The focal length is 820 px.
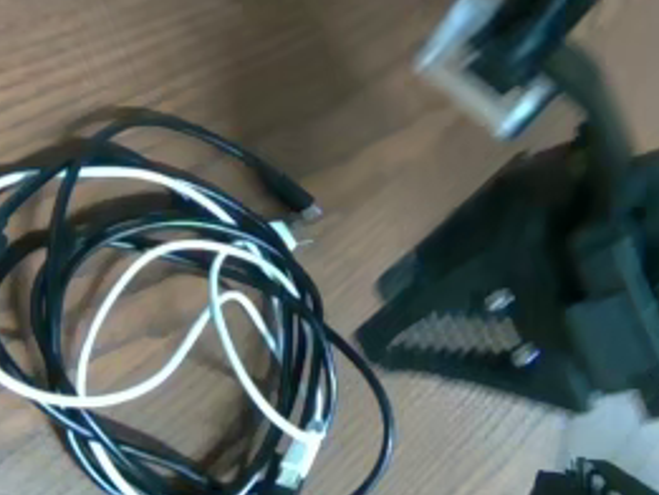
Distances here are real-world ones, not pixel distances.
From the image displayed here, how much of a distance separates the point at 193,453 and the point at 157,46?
0.16 metres

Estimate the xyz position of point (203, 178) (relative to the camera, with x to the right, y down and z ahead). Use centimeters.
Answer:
(-5.3, -2.9, 33.6)

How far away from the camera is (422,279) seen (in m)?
0.30

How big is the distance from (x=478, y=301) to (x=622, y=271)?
0.166 feet

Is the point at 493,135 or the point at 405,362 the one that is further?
the point at 493,135

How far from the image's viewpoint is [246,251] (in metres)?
0.33

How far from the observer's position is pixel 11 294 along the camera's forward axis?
27.5 cm

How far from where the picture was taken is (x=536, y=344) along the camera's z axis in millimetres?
264

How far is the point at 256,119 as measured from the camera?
1.179 feet

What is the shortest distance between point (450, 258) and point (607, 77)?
1.184ft

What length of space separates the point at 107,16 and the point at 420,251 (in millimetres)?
152

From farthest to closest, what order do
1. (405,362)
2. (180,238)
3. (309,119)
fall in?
(309,119) → (180,238) → (405,362)

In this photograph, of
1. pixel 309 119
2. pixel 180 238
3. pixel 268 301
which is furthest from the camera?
pixel 309 119

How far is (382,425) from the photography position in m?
0.39

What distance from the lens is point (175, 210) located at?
318 millimetres

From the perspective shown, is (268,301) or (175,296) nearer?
(175,296)

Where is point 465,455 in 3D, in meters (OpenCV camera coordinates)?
(0.068, 0.106, 0.431)

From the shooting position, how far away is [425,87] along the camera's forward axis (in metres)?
0.44

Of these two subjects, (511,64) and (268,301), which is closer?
(511,64)

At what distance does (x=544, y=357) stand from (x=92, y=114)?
0.597 feet

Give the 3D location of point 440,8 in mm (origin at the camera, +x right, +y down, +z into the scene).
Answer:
(61, -133, 461)

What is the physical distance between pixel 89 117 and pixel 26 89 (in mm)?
26

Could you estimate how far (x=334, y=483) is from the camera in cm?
36.7
